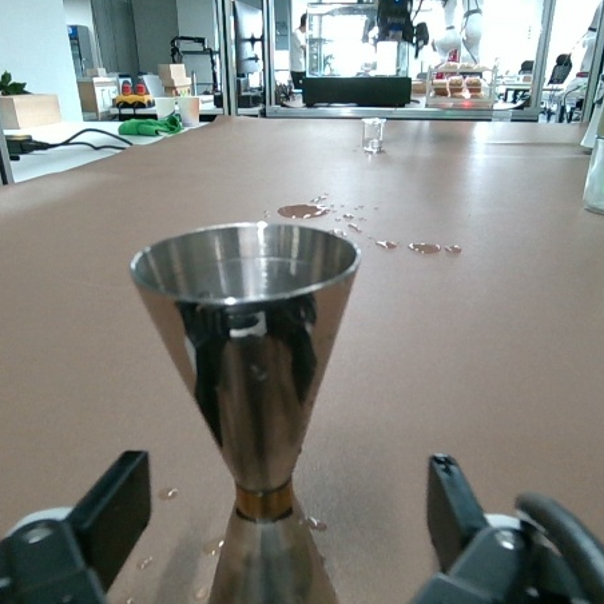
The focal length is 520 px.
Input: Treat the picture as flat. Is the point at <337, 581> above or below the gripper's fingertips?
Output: below
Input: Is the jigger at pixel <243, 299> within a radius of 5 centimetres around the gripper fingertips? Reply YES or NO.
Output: NO
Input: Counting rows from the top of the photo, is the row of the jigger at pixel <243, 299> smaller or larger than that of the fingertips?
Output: smaller
